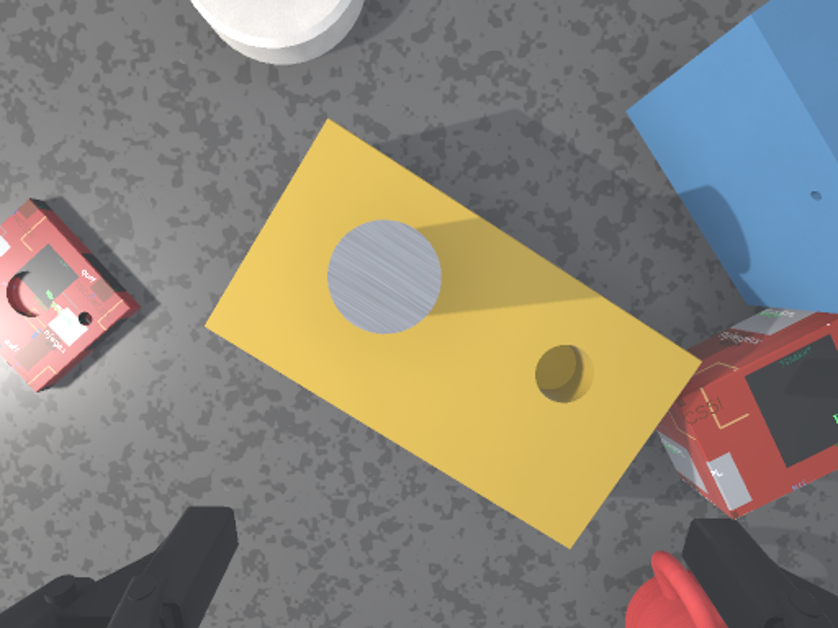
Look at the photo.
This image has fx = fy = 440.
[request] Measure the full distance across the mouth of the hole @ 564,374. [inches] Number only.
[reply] 1
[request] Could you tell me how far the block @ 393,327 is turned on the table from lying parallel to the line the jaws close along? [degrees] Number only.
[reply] 31
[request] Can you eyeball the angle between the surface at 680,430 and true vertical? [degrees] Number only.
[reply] 0
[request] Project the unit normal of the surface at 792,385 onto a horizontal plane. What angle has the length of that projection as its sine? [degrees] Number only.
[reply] 0
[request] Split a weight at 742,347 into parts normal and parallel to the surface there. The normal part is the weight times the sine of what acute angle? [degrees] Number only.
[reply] 0
